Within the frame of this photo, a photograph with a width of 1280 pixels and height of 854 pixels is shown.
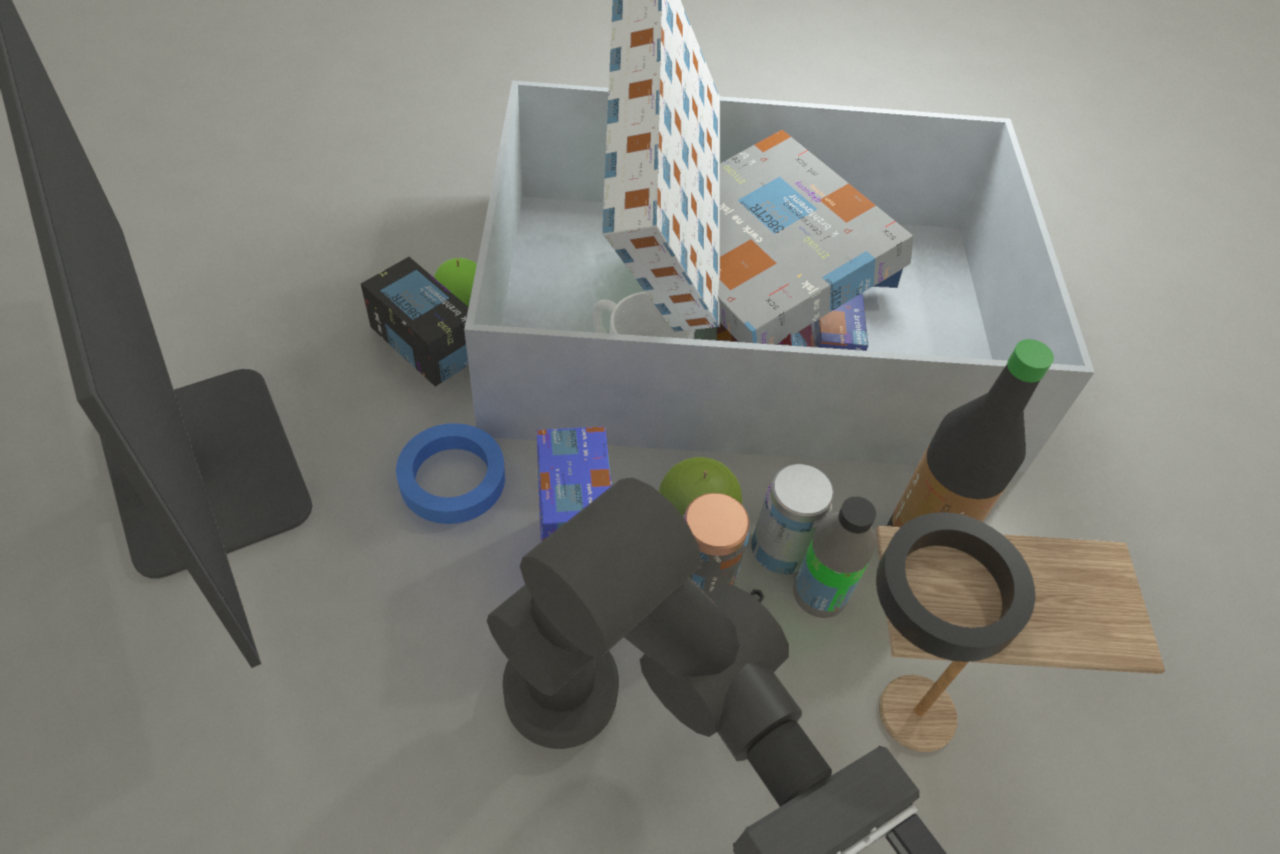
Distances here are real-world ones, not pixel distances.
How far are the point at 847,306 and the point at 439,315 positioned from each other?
0.480 meters

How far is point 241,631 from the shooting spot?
0.723 metres

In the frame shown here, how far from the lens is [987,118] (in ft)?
3.775

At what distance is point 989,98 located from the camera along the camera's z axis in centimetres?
147.5

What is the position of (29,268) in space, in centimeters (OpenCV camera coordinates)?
(-72.3, -18.8, 113.1)

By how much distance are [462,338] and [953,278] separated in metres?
0.628

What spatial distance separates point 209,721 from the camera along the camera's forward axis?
82.9 cm

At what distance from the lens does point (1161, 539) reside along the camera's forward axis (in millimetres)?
1008

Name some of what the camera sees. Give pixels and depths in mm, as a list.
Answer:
- jar (791, 517): 870 mm
- box (418, 319): 1027 mm

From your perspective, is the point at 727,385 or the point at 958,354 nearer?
the point at 727,385

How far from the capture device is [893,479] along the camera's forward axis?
1031 mm

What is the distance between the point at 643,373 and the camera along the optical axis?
935mm

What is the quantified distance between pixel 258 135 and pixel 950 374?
970 mm

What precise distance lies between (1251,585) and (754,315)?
58.1cm

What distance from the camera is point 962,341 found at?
3.796 ft

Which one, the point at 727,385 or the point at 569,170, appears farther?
the point at 569,170

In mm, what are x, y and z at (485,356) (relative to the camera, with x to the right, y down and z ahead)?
(-149, -68, 922)

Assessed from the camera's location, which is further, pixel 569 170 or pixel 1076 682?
pixel 569 170
